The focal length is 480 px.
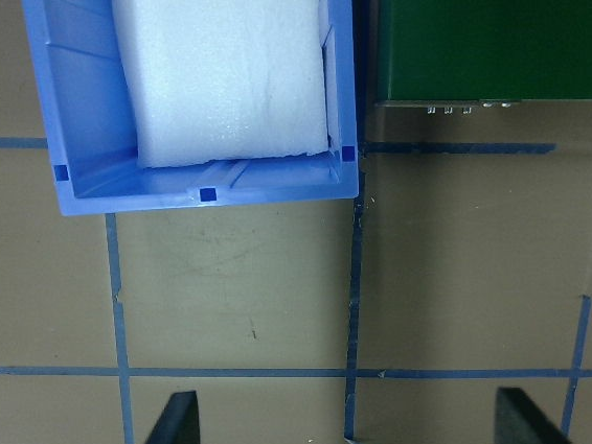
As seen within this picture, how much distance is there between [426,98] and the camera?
37.5cm

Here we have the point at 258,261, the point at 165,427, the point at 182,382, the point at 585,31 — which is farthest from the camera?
the point at 182,382

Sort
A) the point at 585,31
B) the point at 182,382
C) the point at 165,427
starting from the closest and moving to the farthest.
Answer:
the point at 165,427, the point at 585,31, the point at 182,382

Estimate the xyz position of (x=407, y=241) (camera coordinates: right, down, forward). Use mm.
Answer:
(110, 20, 479)

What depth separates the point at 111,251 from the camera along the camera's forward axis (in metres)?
0.483

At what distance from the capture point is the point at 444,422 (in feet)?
1.731

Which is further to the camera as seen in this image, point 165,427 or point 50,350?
point 50,350

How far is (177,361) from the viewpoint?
0.512m

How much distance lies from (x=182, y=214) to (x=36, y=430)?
0.984 feet

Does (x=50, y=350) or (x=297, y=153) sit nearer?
(x=297, y=153)

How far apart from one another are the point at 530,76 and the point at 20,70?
0.436m

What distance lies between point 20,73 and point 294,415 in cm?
43.2

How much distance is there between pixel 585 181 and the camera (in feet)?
1.519

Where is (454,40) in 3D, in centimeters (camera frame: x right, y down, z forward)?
(11.9, -13.7, 36.5)

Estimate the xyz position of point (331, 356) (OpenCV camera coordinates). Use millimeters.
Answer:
(37, 142, 509)

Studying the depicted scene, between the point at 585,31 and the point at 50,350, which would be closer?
the point at 585,31

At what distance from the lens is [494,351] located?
507mm

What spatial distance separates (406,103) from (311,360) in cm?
28.3

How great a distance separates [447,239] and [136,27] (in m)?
0.340

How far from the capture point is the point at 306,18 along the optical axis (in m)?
0.399

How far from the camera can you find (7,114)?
452 mm

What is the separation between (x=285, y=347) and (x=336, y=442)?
0.425ft

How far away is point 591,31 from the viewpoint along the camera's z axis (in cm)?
36.4
